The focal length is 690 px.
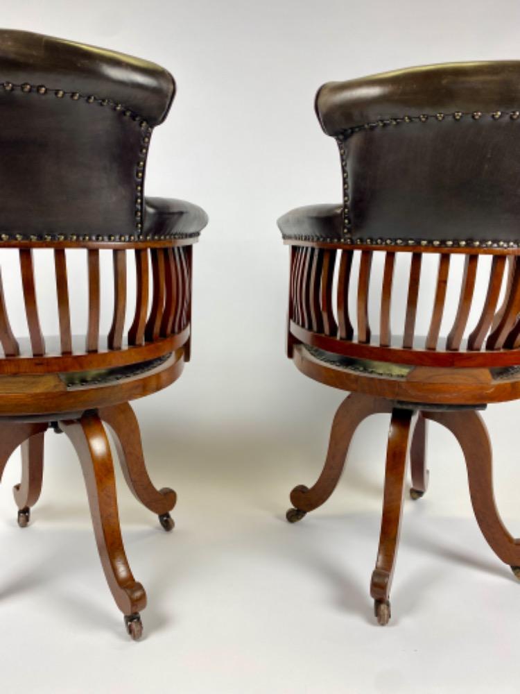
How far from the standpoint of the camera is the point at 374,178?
1.44 metres

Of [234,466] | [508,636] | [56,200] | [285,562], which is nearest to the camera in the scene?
[56,200]

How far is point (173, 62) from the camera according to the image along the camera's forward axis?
2.59m

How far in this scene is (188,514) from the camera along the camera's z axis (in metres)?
2.14

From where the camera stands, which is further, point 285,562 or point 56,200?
point 285,562

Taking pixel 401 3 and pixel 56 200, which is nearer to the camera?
pixel 56 200

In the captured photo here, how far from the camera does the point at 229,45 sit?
259 cm

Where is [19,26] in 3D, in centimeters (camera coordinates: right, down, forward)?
(-87, -116, 251)

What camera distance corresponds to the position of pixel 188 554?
1.88m

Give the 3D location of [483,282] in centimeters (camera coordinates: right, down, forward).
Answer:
(90, -26, 279)

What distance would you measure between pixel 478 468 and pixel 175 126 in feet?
5.47

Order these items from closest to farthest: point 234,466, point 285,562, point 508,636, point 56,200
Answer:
1. point 56,200
2. point 508,636
3. point 285,562
4. point 234,466

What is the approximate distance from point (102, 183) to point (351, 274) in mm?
1567

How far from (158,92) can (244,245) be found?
1376 millimetres

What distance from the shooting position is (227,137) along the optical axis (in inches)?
103

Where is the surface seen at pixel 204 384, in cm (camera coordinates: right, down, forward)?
(-22, 15, 272)

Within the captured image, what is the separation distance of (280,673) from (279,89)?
203 cm

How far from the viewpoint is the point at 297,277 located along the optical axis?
1.80 metres

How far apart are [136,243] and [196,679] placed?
88 cm

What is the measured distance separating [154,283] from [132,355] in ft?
0.59

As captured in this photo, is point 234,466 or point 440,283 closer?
point 440,283

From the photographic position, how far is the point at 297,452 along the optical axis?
259 cm

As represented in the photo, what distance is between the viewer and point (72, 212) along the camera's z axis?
1.29 m
